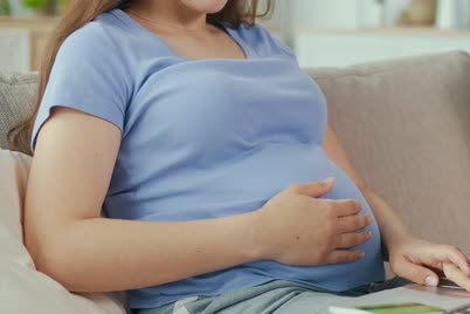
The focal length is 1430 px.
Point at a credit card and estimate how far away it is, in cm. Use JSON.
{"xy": [399, 308], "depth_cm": 217.2}
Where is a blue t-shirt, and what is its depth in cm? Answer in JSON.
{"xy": [204, 140], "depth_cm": 252.9}
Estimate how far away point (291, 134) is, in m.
2.716
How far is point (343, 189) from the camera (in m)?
2.682
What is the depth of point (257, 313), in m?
2.375
